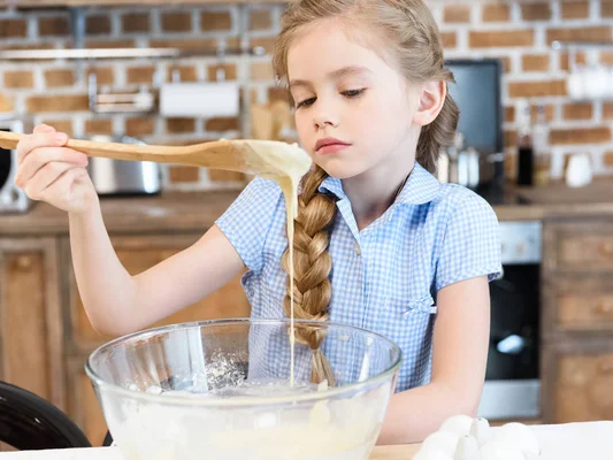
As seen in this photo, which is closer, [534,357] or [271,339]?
[271,339]

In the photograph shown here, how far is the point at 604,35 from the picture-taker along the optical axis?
3078mm

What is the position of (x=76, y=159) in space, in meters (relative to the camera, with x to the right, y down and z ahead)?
(-0.28, -0.09, 1.05)

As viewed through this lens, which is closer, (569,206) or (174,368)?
(174,368)

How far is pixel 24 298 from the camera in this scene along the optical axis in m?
2.54

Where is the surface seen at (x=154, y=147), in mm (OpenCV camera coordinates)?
(-163, -89, 930)

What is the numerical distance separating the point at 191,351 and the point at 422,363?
0.53 m

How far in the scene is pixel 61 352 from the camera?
255cm

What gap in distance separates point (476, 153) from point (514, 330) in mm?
586

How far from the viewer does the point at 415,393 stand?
106 centimetres

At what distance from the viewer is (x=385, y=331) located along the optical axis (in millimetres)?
1314

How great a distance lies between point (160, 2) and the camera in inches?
107

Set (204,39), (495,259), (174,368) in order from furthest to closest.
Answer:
(204,39) > (495,259) > (174,368)

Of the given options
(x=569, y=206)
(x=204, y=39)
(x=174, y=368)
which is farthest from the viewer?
(x=204, y=39)

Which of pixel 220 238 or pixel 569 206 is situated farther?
pixel 569 206

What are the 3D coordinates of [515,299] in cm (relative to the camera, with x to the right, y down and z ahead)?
(63, 21, 260)

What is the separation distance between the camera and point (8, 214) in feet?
8.43

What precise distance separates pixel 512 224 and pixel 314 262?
1.34 metres

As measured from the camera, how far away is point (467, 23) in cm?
303

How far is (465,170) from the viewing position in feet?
9.09

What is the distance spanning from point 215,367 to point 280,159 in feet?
0.74

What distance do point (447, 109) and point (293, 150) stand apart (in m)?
0.60

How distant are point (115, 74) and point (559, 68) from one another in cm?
157
